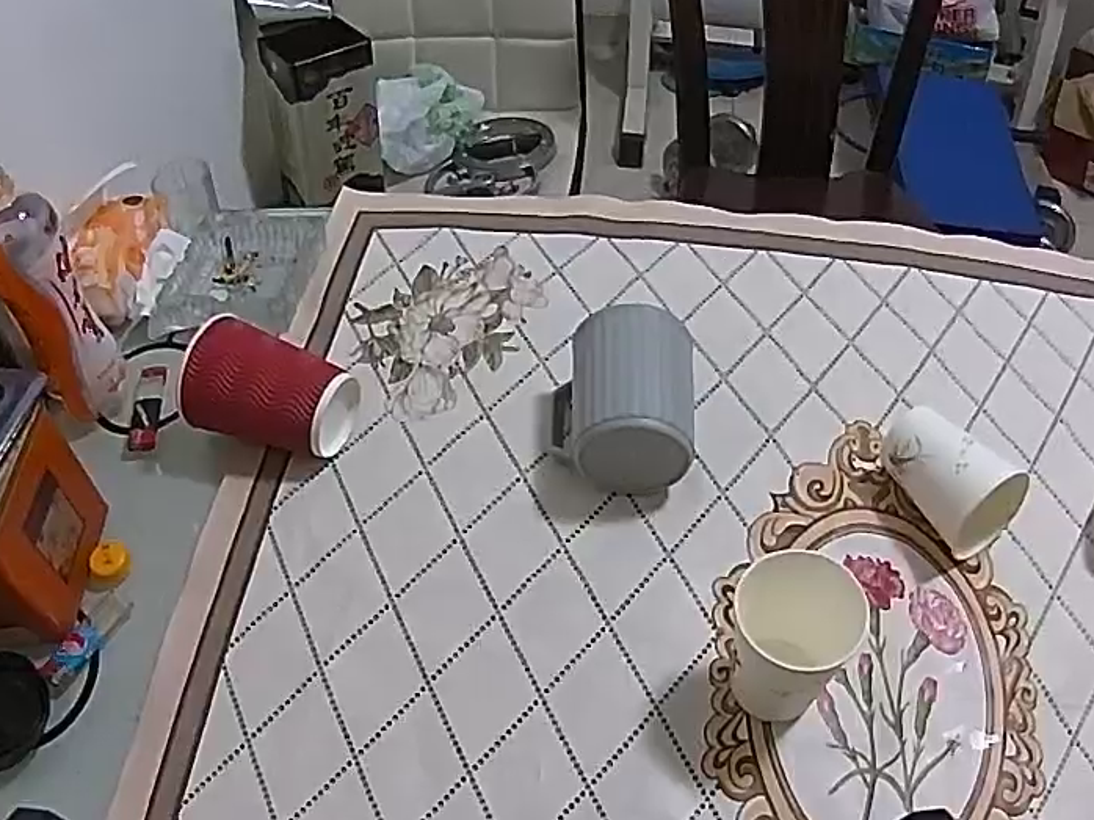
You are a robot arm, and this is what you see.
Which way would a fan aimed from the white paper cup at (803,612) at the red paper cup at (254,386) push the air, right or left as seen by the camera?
left
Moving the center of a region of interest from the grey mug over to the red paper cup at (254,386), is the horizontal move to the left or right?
left
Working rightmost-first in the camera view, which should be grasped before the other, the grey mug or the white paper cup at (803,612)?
the white paper cup
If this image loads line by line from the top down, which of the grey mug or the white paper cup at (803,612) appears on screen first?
the grey mug
